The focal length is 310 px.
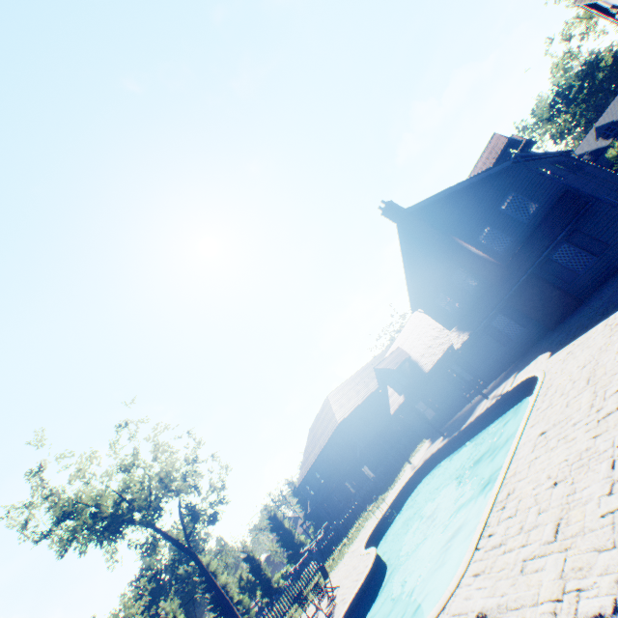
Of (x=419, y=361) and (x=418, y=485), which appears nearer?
(x=418, y=485)

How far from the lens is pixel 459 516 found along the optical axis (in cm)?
1650

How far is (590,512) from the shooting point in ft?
15.8

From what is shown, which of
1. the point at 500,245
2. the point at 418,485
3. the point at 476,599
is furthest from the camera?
the point at 500,245

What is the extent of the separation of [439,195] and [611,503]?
17.2m

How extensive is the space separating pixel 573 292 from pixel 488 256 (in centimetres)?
442

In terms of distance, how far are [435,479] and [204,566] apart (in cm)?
2303

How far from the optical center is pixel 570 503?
5.34 metres

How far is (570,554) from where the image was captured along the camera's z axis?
4523 millimetres

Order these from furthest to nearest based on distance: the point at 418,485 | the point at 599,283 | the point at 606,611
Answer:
the point at 418,485, the point at 599,283, the point at 606,611

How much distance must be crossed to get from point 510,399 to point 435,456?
6930 millimetres

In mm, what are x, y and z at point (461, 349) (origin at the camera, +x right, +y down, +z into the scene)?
(9751, 2569, 19812)

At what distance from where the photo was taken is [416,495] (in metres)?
19.8

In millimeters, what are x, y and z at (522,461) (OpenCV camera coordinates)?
(5602, 3984, 8094)

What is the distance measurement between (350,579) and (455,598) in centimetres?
1008

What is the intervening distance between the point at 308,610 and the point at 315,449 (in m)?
25.3

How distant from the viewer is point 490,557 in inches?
242

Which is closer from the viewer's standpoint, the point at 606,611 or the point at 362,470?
the point at 606,611

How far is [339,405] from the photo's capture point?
38062 millimetres

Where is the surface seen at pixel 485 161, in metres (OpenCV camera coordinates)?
(12.78, -10.68, 22.41)

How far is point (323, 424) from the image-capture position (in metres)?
40.2

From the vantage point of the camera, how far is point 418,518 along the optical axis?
1898 centimetres

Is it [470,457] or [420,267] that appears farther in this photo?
[420,267]
